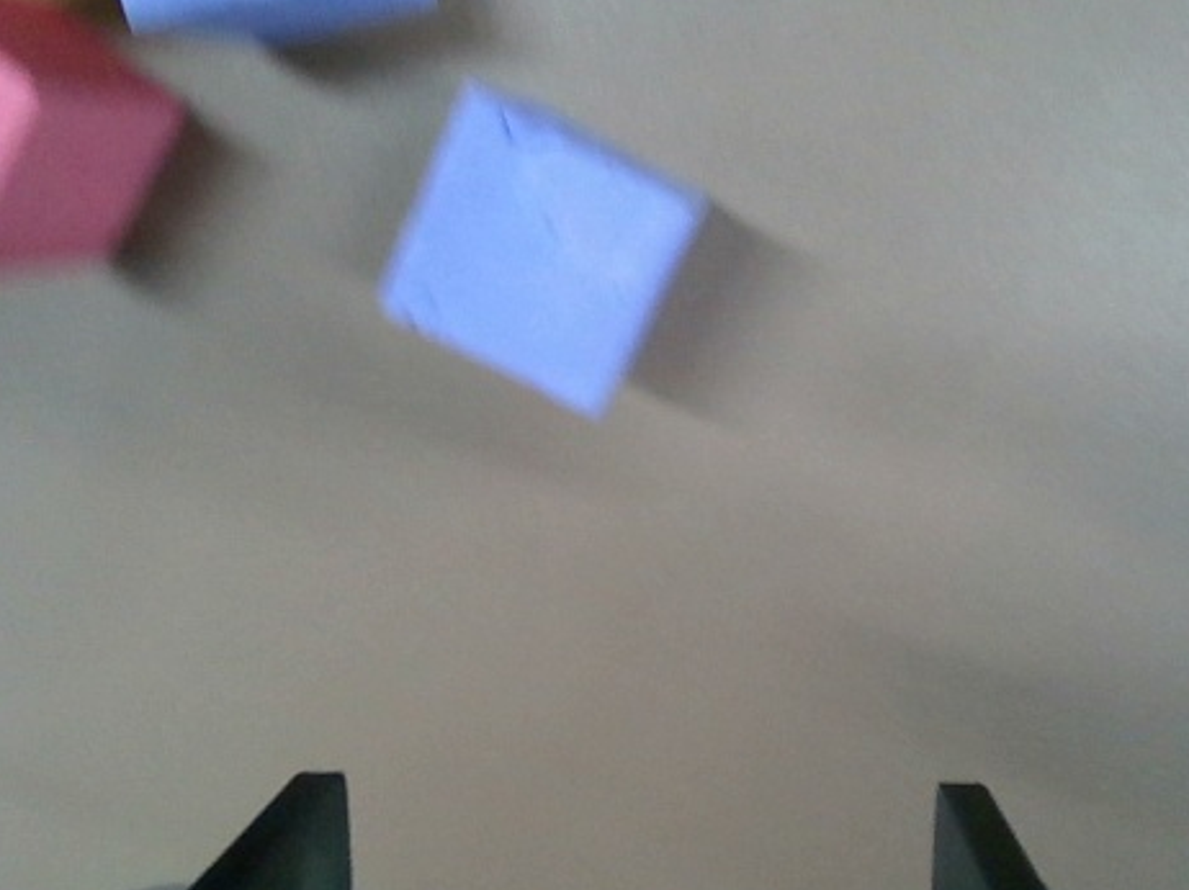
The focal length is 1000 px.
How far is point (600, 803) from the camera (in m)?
0.361
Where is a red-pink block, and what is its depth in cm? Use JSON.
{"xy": [24, 142], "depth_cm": 25.2}
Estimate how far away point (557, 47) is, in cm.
28.8
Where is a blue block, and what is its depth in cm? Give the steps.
Pixel: (539, 250)
Edges: (423, 192), (655, 308)
Span in pixels = sqrt((655 - 423)**2 + (308 - 192)**2) = 259 px
True span ~ 6.4 cm
Distance = focal length * true span / span in pixels = 1000 * 6.4 / 259 = 24.7 cm
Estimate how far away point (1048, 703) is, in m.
0.336
